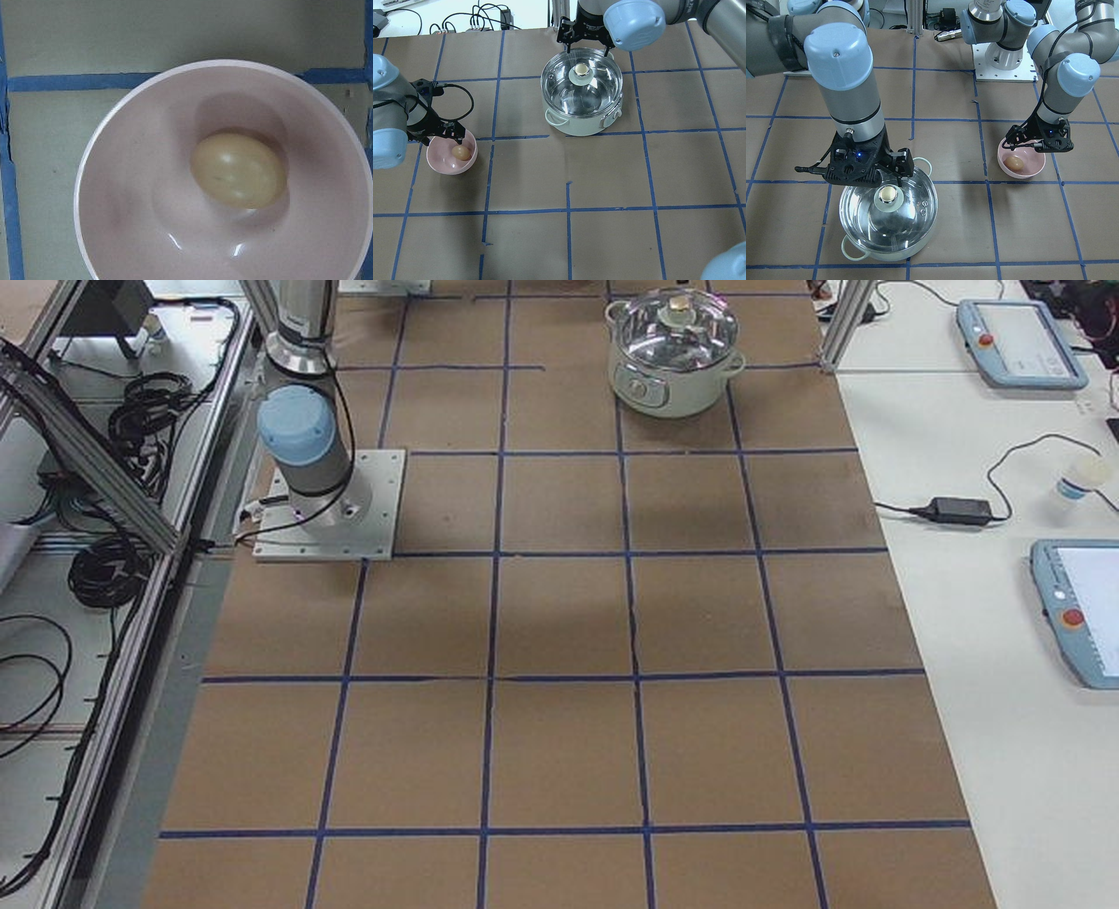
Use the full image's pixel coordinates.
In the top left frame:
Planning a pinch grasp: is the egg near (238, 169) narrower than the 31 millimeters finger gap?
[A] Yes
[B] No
[B] No
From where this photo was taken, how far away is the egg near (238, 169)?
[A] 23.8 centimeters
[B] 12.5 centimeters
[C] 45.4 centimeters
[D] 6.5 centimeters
[A] 23.8 centimeters
